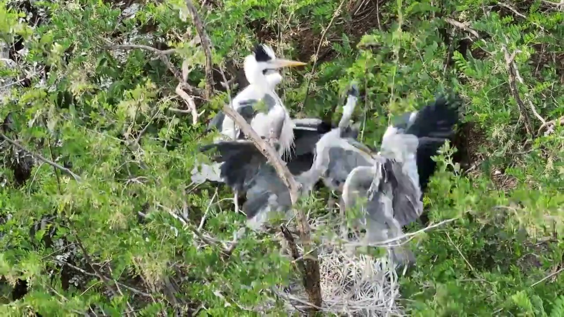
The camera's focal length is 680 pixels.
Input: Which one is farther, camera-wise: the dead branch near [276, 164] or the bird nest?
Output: bird nest
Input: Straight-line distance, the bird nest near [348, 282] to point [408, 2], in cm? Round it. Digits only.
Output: 140
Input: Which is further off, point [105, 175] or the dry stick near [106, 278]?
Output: dry stick near [106, 278]
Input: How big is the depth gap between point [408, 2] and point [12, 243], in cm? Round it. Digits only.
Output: 44
